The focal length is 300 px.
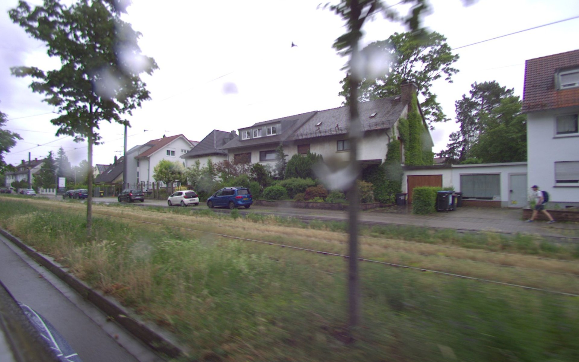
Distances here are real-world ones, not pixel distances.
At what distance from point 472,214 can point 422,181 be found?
659cm

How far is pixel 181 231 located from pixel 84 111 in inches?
212

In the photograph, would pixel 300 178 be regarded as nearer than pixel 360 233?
No

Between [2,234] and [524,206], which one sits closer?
[2,234]

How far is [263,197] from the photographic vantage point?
28.8 m

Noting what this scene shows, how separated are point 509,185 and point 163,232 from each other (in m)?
21.9

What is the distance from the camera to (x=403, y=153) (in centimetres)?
2641

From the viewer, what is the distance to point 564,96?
1775 cm

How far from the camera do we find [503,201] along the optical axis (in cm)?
2066

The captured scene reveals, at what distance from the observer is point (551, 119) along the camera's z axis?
18046 millimetres

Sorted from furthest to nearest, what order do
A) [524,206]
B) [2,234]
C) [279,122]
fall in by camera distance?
[279,122] > [524,206] > [2,234]

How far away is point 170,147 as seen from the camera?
54.5m

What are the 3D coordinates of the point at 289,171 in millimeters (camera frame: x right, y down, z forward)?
(432, -714, 27236)

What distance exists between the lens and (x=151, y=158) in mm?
51722

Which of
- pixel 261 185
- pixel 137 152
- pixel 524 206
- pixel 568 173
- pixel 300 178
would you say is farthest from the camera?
pixel 137 152

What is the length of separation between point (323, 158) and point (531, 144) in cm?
2970

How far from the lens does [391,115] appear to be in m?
25.8

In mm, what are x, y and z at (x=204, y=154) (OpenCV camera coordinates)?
(-12082, -3666, 45426)

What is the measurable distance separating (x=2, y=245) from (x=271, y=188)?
22061 millimetres

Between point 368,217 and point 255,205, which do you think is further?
point 255,205

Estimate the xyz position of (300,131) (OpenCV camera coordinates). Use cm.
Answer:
(167, -500, 3202)

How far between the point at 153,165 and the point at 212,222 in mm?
42588

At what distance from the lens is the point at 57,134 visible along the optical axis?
6360mm
